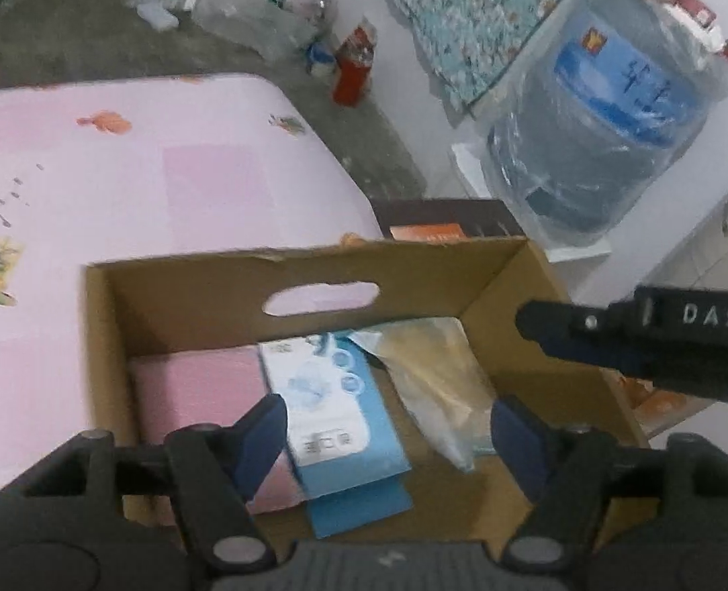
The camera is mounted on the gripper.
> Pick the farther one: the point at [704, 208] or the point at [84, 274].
That's the point at [704, 208].
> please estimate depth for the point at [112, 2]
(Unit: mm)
Around 1448mm.
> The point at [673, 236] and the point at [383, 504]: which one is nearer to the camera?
It looks like the point at [383, 504] is nearer.
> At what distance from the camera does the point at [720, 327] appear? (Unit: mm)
137mm, roughly.
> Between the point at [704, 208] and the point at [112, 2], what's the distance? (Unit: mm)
approx 1917mm
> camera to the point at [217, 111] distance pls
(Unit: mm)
Roughly 497mm from the viewpoint.
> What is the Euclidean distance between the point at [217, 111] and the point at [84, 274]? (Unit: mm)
342mm or so.
